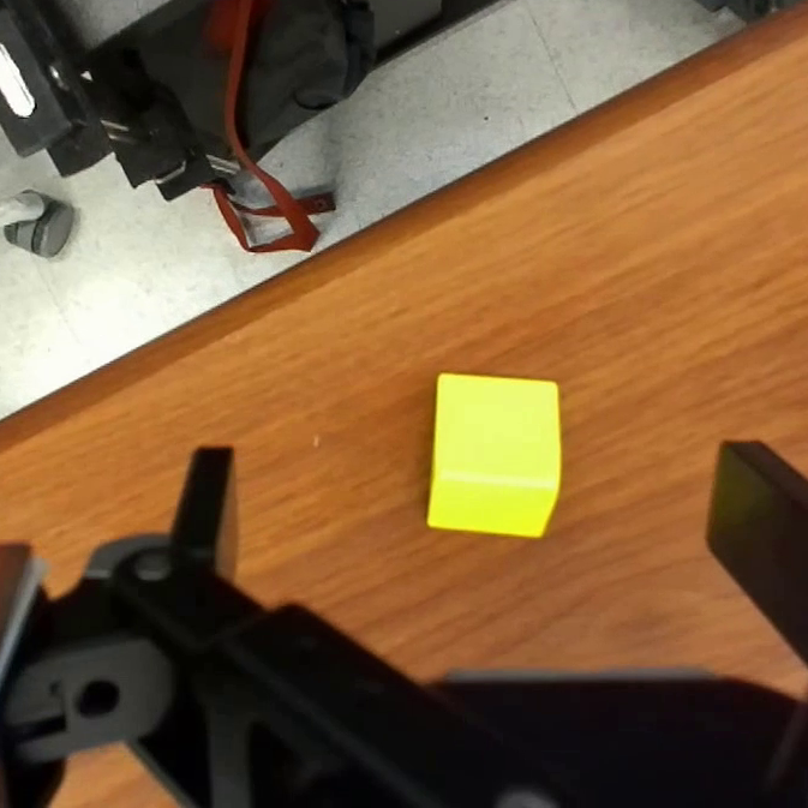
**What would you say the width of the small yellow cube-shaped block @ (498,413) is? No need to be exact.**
About 29 mm

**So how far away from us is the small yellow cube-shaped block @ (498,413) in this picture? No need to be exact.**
About 212 mm

